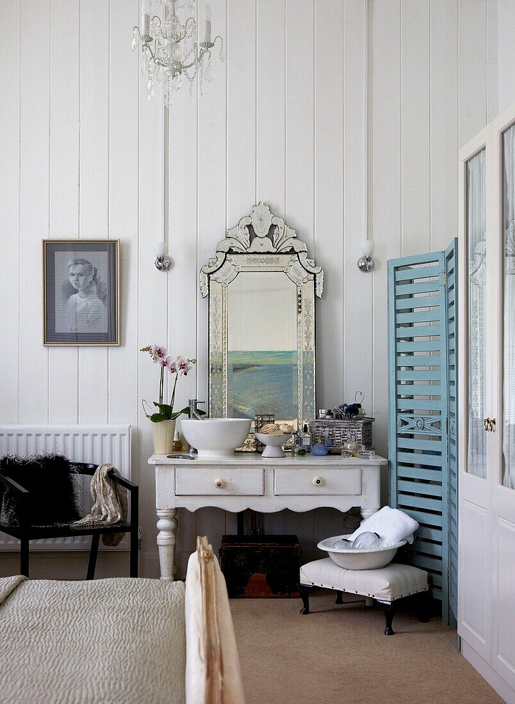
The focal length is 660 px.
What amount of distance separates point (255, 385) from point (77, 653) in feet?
8.55

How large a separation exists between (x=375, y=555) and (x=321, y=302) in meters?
1.51

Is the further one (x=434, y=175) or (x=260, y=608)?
(x=434, y=175)

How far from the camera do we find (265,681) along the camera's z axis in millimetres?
2570

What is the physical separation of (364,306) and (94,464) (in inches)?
72.1

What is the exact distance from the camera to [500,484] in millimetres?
2451

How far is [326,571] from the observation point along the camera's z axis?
317 centimetres

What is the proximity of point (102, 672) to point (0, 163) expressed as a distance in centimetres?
347

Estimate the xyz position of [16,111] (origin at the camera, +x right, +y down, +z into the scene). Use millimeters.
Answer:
(-1453, -1449, 3971)

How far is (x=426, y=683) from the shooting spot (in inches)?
101

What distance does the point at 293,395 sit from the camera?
3855 millimetres

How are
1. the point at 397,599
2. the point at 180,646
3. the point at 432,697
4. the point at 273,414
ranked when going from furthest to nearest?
the point at 273,414 > the point at 397,599 > the point at 432,697 > the point at 180,646

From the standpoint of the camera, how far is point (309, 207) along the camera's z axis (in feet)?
13.0

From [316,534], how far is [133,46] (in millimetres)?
2788

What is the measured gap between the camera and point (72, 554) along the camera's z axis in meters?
3.86

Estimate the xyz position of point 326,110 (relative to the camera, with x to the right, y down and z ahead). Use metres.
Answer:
(0.42, -1.47, 4.00)

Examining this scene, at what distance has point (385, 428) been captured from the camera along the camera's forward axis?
3.93 meters

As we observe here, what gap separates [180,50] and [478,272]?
148 centimetres

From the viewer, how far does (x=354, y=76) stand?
4.00m

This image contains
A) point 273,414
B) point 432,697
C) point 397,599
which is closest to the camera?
point 432,697

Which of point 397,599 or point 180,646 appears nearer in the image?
point 180,646

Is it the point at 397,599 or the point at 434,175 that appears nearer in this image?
the point at 397,599

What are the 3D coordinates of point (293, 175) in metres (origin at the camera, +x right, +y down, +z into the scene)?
(0.21, -1.07, 3.98)
